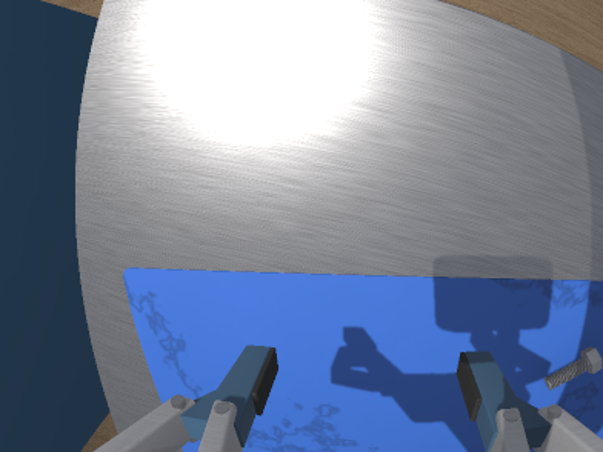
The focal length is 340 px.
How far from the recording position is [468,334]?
195mm

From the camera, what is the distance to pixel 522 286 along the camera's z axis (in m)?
0.180

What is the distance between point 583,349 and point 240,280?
262 mm

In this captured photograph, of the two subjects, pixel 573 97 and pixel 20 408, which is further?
pixel 20 408

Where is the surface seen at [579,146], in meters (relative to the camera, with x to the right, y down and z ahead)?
(0.166, -0.056, 0.154)

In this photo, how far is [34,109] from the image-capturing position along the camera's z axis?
0.252 meters

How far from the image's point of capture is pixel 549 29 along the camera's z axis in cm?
78.1

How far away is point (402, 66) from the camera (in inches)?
6.57

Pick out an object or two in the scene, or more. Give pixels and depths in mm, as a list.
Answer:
- bolt (576, 368): 172 mm

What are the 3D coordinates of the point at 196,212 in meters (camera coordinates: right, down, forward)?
(-0.067, -0.009, 0.209)

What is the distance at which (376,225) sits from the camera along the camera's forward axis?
0.191 meters

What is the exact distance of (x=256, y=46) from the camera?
7.03 inches

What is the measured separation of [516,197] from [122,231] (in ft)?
0.857

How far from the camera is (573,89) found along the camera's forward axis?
0.147 metres

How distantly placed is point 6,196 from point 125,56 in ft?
0.608

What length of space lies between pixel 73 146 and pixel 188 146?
0.232 meters
